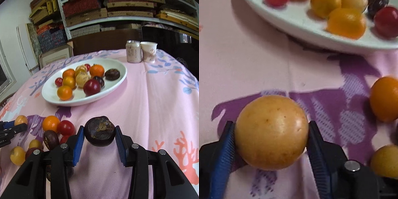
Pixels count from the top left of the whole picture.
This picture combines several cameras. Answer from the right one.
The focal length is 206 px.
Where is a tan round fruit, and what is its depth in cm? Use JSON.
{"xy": [272, 132], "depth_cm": 10.2}
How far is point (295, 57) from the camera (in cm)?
19.6
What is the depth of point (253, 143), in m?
0.10
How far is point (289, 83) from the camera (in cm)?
17.5
